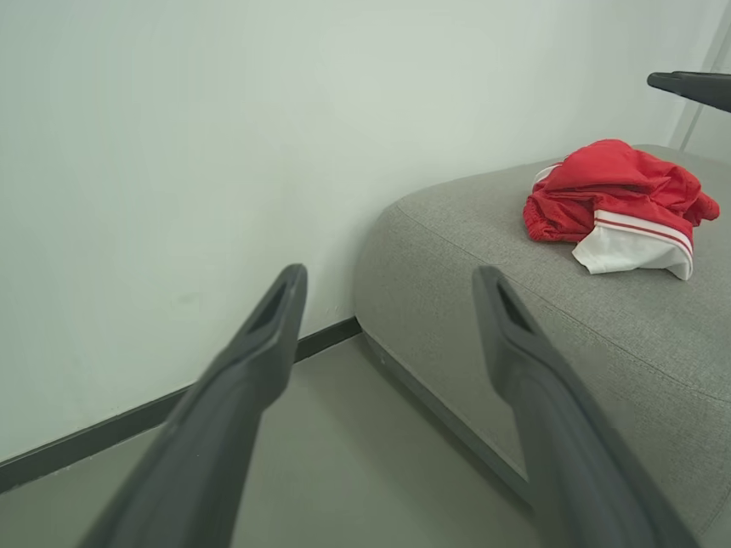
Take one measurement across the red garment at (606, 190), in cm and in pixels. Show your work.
Actual span ≈ 19.5 cm
Edges: (533, 190), (701, 191)
Span in the image = √((701 - 533)² + (191 - 190)²) = 168 px
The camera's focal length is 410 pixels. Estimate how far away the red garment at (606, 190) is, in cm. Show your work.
Depth = focal length · actual span / span in the image = 410 · 19.5 / 168 = 47.6 cm
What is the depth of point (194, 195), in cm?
49.1
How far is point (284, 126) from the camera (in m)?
0.525
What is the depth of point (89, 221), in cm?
42.8
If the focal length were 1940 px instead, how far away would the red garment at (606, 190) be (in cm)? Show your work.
Depth = focal length · actual span / span in the image = 1940 · 19.5 / 168 = 225.2 cm
